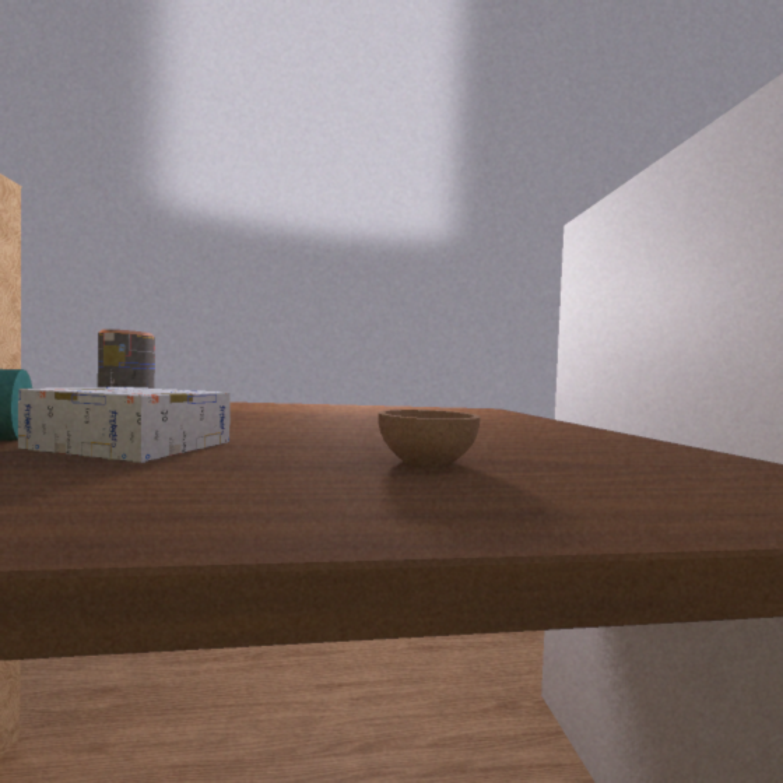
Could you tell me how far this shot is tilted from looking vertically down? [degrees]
about 88 deg
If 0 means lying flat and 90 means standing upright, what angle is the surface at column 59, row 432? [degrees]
about 90 deg
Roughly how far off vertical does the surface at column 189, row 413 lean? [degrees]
about 0 deg
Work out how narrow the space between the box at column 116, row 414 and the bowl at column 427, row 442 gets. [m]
about 0.155 m
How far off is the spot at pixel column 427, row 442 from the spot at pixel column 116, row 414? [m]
about 0.230 m
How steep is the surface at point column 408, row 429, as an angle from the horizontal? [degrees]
about 81 deg
